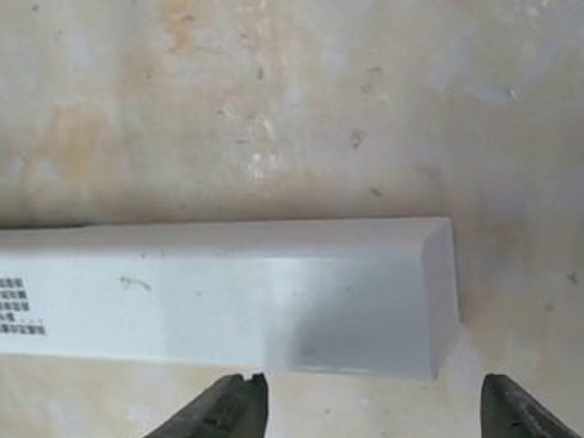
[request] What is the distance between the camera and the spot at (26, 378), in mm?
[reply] 237
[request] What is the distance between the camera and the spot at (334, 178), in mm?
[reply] 170
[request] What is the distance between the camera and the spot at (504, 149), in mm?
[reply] 151
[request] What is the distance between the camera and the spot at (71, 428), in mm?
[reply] 235
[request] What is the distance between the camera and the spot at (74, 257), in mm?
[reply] 180
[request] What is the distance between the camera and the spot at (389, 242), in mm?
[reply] 143
